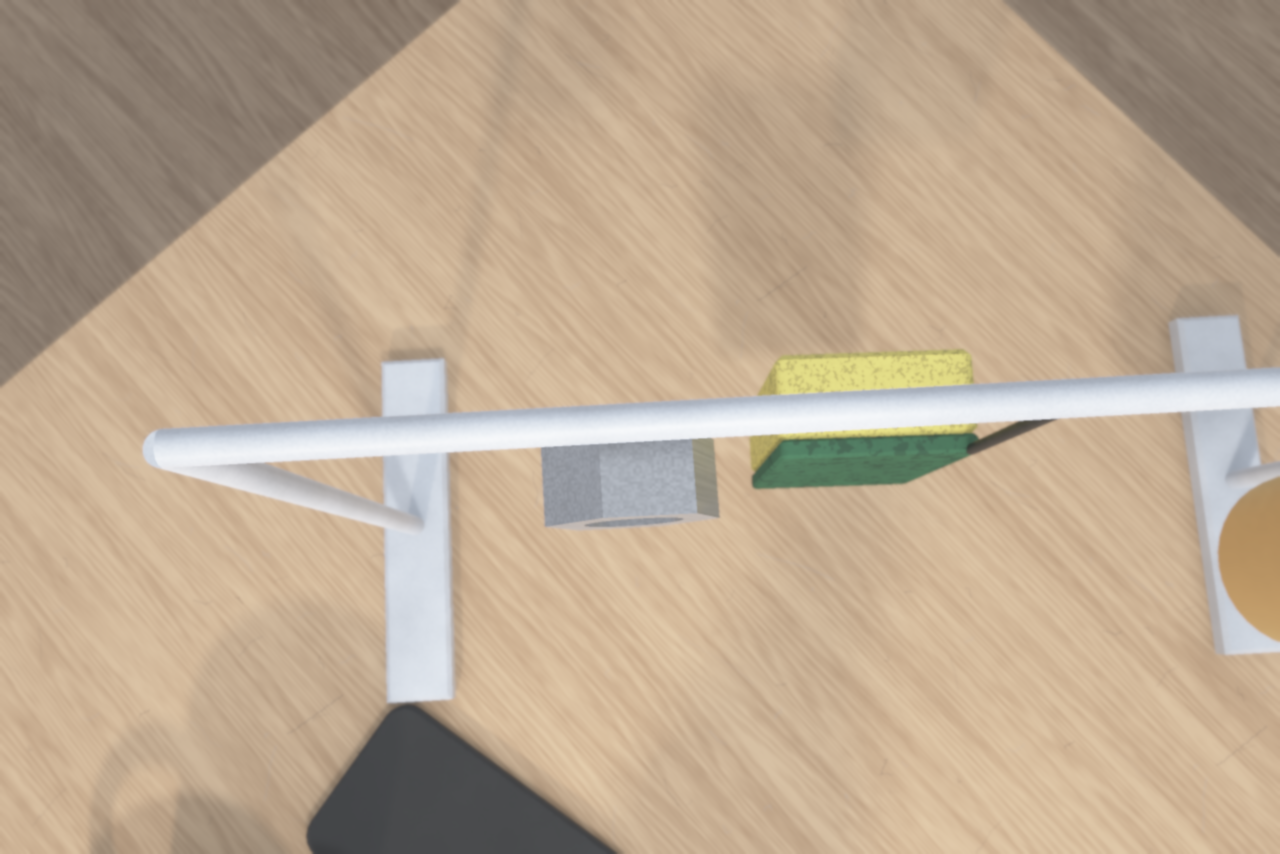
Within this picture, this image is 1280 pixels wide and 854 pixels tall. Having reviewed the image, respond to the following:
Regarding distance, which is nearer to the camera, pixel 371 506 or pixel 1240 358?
pixel 371 506

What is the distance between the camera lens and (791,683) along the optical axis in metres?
0.482

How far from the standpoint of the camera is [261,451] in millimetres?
224

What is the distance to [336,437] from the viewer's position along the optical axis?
0.224m

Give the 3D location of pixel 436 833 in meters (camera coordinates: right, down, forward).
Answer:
(-0.092, 0.183, 0.464)

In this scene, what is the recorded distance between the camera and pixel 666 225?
1.700 feet

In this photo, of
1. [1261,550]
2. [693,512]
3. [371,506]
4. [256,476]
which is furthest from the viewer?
[371,506]

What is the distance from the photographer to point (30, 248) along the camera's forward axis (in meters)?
1.264

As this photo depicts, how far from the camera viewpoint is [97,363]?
0.507 metres

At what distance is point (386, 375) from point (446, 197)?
9.8cm

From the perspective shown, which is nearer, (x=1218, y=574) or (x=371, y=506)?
(x=371, y=506)

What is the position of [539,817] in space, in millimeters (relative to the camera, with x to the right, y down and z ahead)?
(-45, 176, 465)

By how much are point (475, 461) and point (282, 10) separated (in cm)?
105.3

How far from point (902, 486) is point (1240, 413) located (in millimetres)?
163

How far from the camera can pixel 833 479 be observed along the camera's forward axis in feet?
1.229

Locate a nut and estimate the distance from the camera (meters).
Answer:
(629,484), 0.237 meters

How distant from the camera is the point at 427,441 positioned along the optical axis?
22.4 centimetres

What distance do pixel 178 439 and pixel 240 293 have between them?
313mm
